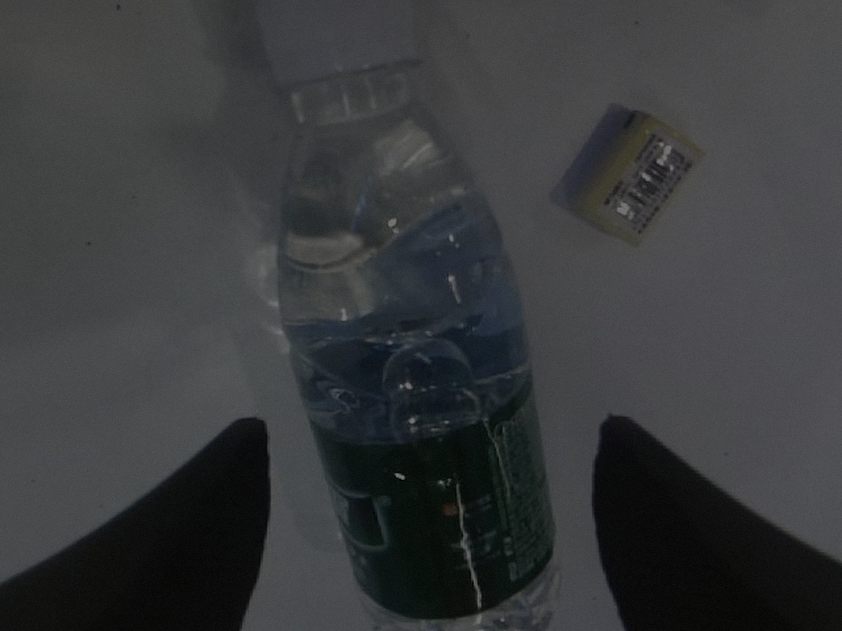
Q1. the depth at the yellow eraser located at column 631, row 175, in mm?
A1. 177

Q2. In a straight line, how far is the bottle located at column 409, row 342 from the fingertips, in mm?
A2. 29

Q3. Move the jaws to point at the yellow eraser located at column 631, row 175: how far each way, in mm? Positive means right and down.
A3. [+54, -39]

